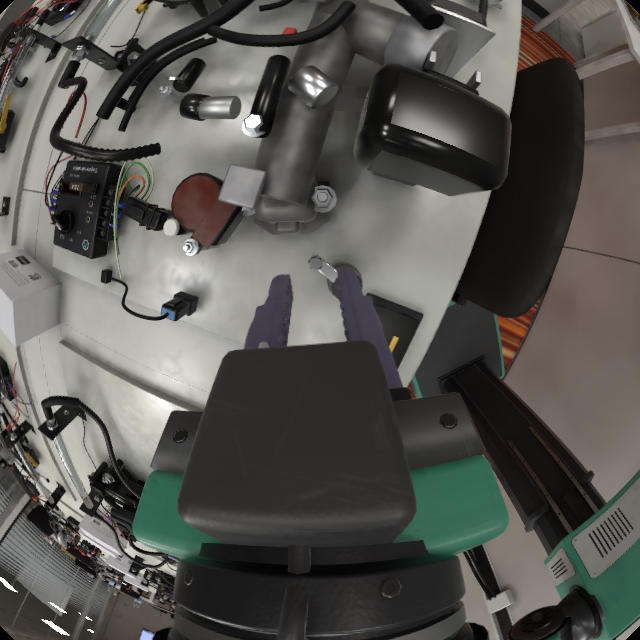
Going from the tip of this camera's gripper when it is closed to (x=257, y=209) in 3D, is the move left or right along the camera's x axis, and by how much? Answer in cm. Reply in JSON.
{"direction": "left", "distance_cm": 4.9}

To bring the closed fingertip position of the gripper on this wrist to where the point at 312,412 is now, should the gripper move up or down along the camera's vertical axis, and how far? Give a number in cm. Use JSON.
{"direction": "down", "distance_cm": 3.7}

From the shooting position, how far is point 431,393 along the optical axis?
37.07 inches

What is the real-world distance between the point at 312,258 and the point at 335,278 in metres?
0.030

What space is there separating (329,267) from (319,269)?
1.7 centimetres

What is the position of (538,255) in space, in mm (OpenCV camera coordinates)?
(278, -82, 252)

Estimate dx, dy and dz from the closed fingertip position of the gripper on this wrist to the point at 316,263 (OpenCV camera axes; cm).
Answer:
(0.1, -1.9, 2.7)

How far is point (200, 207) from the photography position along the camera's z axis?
0.195 meters

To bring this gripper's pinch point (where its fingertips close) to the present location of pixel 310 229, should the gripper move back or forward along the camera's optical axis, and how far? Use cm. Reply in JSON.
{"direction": "forward", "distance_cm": 9.9}

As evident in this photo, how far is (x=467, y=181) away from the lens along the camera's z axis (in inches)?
5.62

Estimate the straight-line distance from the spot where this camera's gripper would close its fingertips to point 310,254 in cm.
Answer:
12.5

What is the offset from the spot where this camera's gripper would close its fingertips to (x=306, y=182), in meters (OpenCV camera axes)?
(-0.007, -0.084, 0.021)

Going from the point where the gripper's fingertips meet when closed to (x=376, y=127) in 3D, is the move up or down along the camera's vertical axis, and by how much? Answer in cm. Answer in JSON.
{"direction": "up", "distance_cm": 8.9}

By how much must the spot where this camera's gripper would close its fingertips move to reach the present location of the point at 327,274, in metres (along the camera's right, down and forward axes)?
(0.009, -0.014, 0.046)

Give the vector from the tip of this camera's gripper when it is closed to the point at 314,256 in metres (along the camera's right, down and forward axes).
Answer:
(-0.001, -0.024, 0.027)

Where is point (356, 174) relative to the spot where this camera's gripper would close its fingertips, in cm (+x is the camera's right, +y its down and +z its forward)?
(4.2, -13.2, 8.6)

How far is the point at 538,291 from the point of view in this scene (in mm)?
257

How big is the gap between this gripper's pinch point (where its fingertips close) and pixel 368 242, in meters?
0.138

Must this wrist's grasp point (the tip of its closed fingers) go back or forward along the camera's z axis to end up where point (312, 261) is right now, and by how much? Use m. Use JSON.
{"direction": "forward", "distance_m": 0.027}
